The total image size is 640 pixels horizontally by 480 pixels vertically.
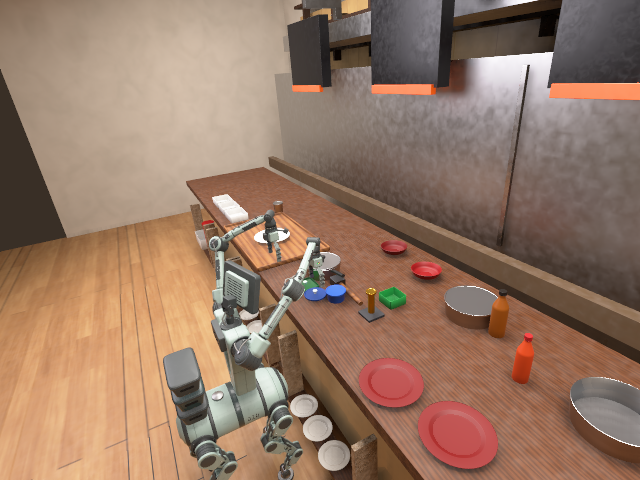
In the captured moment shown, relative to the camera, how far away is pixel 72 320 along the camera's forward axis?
3678mm

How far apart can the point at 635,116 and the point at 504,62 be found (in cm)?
72.1

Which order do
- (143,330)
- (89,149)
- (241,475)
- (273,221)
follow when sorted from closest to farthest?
(273,221) → (241,475) → (143,330) → (89,149)

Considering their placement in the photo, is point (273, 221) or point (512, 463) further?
point (273, 221)

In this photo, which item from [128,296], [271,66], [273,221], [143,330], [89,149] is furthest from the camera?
[271,66]

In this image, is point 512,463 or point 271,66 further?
point 271,66

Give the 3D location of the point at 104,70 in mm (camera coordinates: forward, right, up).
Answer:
(5235, -3081, 2423)

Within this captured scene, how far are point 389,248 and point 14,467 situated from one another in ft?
9.05

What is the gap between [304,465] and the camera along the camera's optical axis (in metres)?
2.15

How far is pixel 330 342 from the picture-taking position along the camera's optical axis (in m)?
1.75

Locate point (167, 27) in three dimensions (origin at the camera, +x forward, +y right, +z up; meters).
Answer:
(5.409, -2.253, 3.139)

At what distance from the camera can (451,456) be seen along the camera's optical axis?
3.901ft

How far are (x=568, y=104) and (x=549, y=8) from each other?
0.97 meters

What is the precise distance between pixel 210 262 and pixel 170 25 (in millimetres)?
3706

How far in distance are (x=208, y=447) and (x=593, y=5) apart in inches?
98.53

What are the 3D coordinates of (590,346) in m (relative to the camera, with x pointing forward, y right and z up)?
(1.605, 1.185, -0.467)

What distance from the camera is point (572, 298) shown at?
176.2 cm

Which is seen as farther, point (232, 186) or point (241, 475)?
point (232, 186)

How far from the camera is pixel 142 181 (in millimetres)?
5960

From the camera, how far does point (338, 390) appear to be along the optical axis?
2190mm

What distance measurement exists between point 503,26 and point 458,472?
120.46 inches

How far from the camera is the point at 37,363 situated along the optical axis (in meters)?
3.13

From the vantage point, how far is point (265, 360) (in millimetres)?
2970
